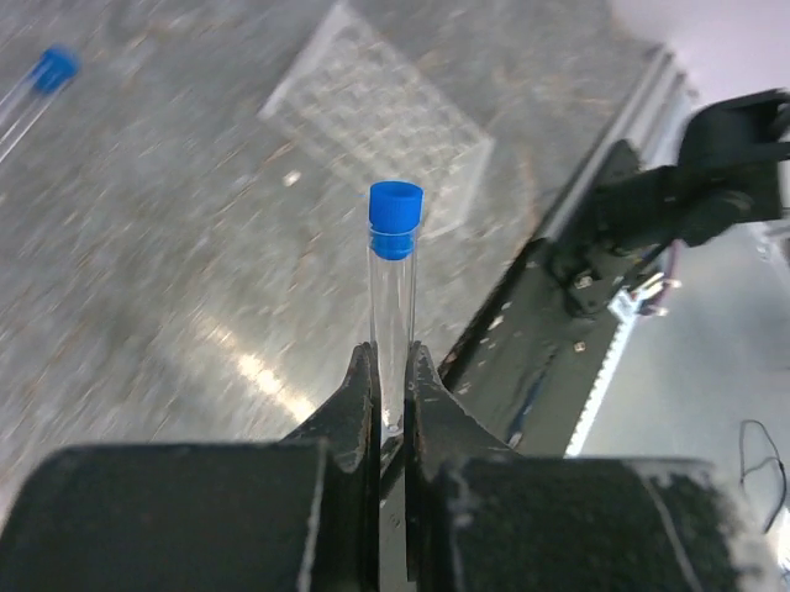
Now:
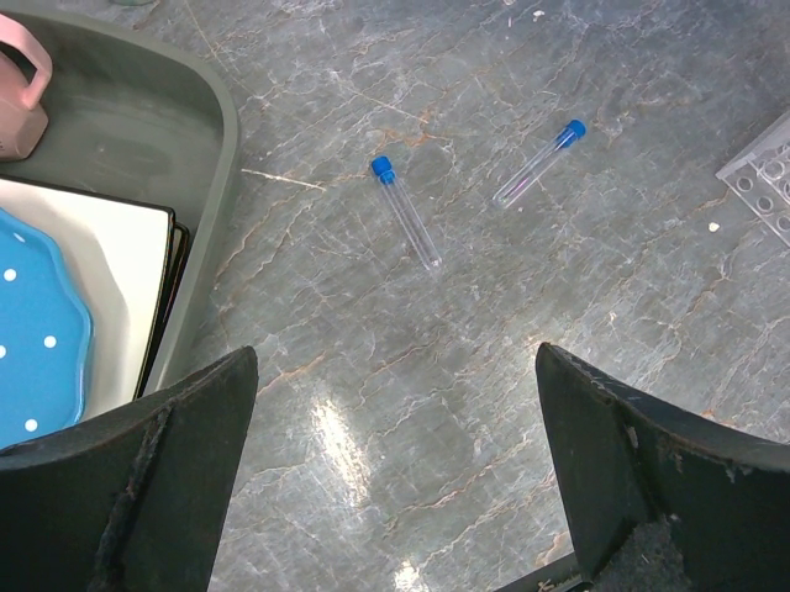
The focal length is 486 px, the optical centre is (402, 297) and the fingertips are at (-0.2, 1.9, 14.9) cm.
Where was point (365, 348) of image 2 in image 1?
out of view
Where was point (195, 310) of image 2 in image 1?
out of view
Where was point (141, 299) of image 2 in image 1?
out of view
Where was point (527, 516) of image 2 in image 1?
out of view
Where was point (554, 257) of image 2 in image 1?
[87, 263]
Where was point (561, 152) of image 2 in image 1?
[47, 99]
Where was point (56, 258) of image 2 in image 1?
out of view
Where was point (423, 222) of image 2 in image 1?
out of view
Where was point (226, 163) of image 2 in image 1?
out of view
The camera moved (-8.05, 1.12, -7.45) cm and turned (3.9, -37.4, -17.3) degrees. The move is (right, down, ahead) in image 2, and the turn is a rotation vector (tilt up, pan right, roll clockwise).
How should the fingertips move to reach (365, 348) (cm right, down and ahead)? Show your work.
In image 1: out of view, so can't triangulate
Depth ≈ 32.8 cm
Right of the camera = (x - centre x) × depth / focal length = (365 - 402) × 32.8 / 486 = -2.5 cm
Down from the camera = (y - centre y) × depth / focal length = (348 - 297) × 32.8 / 486 = 3.4 cm
Offset = (right, down, depth) - fingertips = (-2.5, 3.4, 32.8) - (-0.2, 1.9, 14.9) = (-2.3, 1.5, 17.9) cm
Is that point where the fingertips would close? no
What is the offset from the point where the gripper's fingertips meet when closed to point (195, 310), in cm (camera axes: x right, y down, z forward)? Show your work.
In image 1: out of view, so can't triangulate
Depth ≈ 29.4 cm
Right of the camera = (x - centre x) × depth / focal length = (195 - 402) × 29.4 / 486 = -12.5 cm
Down from the camera = (y - centre y) × depth / focal length = (310 - 297) × 29.4 / 486 = 0.8 cm
Offset = (right, down, depth) - fingertips = (-12.5, 0.8, 29.4) - (-0.2, 1.9, 14.9) = (-12.3, -1.1, 14.5) cm
Is that point where the fingertips would close? no
